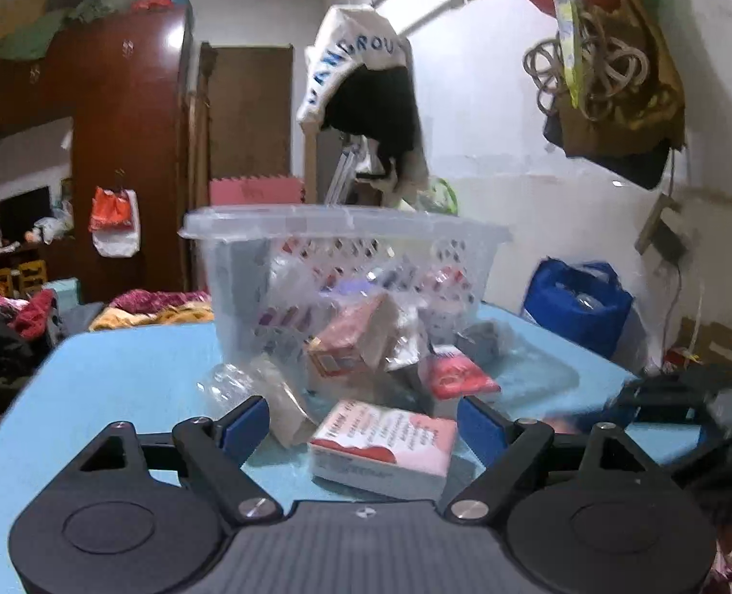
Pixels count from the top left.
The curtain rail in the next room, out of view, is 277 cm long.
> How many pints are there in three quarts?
There are six pints in three quarts.
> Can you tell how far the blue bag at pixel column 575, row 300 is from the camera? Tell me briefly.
About 66.4 cm.
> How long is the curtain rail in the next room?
277 cm
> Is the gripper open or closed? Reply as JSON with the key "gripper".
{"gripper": "open"}
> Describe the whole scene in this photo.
A light blue table in a cluttered room holds a clear plastic basket with small boxes and plastic packaging in and around it. Behind it are a dark wooden wardrobe, pale walls, hanging bags and cloths, and a blue bag on the right. Parts of a dark gripper with blue pads show along the bottom.
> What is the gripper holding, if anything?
Nothing
